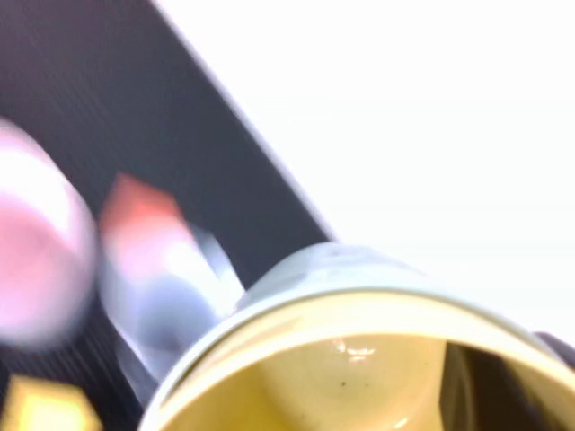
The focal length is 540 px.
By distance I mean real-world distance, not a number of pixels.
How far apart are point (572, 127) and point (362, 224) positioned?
222mm

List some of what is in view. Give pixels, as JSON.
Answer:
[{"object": "yellow cup", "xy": [359, 368]}]

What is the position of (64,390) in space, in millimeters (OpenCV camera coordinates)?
(-134, 104, 339)

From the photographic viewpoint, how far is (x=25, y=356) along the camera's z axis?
1.116ft

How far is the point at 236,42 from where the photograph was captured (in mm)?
465

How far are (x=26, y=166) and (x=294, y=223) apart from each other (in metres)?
0.198

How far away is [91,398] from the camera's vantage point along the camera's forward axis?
1.123 ft

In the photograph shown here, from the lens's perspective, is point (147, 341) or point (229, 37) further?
point (229, 37)

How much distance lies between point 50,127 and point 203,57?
13.7 centimetres

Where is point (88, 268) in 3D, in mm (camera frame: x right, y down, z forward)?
(-130, 32, 369)

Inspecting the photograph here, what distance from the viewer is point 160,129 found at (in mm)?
421

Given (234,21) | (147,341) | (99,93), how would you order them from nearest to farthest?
(147,341)
(99,93)
(234,21)

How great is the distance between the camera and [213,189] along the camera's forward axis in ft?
1.368

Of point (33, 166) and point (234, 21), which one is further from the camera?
point (234, 21)

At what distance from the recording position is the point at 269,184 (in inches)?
16.99

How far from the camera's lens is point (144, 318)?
0.365 metres

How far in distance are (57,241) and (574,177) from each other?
1.392 feet

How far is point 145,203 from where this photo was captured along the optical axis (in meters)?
0.397
